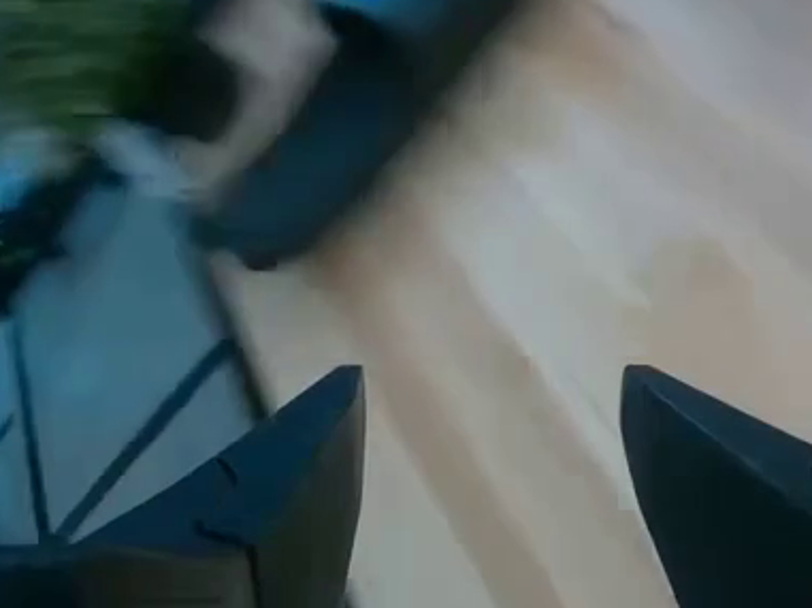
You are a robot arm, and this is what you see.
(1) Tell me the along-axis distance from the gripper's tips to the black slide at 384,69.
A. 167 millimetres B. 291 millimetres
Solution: B
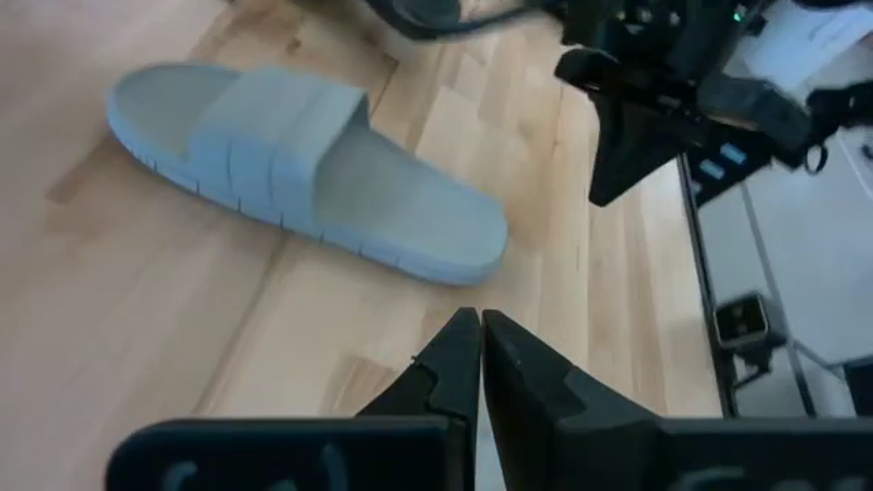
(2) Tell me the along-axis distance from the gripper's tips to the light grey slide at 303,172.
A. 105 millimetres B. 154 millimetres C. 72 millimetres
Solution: B
